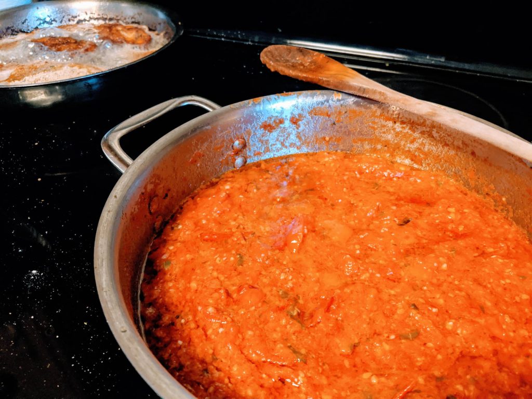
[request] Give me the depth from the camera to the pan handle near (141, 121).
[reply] ~0.561 meters
